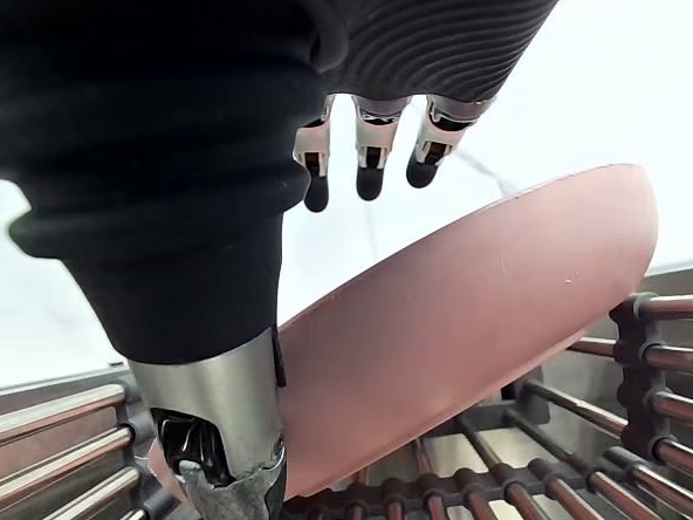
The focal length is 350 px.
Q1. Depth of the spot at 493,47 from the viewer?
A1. Approx. 7.6 cm

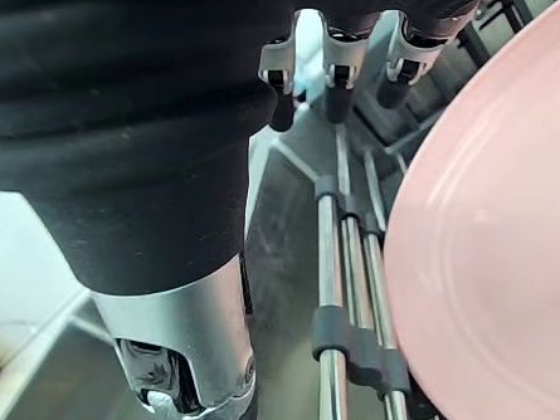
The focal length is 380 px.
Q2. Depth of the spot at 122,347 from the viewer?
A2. Approx. 7.8 cm

